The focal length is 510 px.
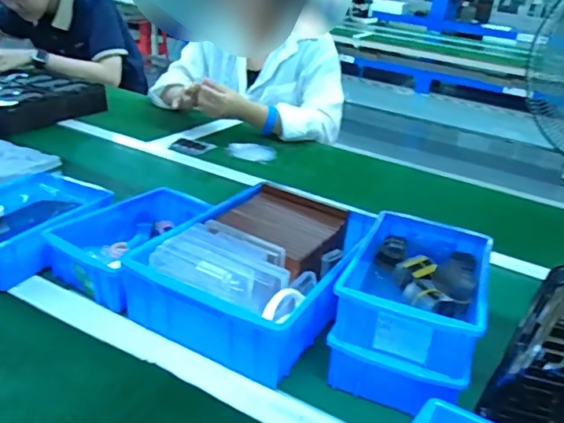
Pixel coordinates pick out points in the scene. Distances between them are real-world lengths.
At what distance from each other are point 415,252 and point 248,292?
0.661 ft

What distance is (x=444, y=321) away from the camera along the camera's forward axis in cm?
43.6

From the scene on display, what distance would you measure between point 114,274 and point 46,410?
149 millimetres

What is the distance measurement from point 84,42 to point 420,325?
1571mm

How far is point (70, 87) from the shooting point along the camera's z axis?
1.258m

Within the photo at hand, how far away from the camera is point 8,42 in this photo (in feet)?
5.948

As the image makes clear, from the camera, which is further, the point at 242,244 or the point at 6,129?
the point at 6,129

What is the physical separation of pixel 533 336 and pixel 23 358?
0.474 metres

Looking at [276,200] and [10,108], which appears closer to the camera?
[276,200]

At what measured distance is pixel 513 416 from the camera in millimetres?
448

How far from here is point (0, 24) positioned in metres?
1.772

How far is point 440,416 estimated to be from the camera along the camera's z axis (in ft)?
1.372

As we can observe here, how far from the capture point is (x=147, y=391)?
495mm

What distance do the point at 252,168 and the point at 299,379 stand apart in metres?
0.576

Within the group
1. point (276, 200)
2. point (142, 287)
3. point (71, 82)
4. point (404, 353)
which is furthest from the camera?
point (71, 82)

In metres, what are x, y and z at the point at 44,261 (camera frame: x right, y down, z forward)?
(-0.289, 0.061, 0.638)

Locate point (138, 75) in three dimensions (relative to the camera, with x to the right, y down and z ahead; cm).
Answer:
(-49.5, -47.0, 179.9)

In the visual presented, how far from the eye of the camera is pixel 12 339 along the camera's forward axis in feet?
1.800

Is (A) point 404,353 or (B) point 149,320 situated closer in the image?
(A) point 404,353

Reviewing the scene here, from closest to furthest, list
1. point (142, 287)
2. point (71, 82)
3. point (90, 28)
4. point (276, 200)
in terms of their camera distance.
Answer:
1. point (142, 287)
2. point (276, 200)
3. point (71, 82)
4. point (90, 28)

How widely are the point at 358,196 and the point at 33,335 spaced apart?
2.215 ft

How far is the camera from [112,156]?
1.172 metres

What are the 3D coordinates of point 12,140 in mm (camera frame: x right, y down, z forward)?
(-552, -147, 1080)
